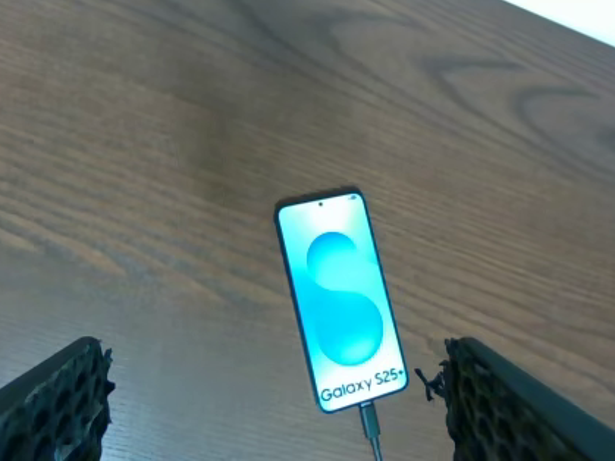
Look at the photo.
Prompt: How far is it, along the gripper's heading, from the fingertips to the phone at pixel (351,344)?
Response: 8.0in from the fingertips.

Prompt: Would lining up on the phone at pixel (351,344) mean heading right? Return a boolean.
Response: True

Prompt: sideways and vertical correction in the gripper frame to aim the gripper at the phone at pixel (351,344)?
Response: It's 2.3in to the right and 7.3in down.

